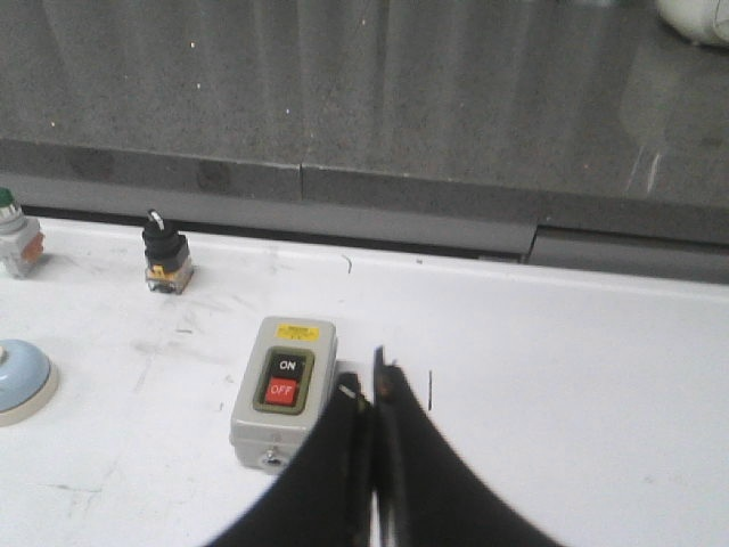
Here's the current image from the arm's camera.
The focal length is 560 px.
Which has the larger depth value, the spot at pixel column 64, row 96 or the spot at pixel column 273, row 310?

The spot at pixel column 64, row 96.

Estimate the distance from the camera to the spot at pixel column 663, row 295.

529 millimetres.

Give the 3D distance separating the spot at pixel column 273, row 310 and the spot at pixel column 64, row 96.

325 millimetres.

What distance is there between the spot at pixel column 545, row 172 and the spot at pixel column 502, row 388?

201 millimetres.

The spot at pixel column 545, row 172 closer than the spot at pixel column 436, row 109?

Yes.

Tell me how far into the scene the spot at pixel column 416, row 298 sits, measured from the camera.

512 millimetres.

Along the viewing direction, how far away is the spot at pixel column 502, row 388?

439 millimetres.

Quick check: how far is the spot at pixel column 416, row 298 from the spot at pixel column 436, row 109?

218 millimetres.

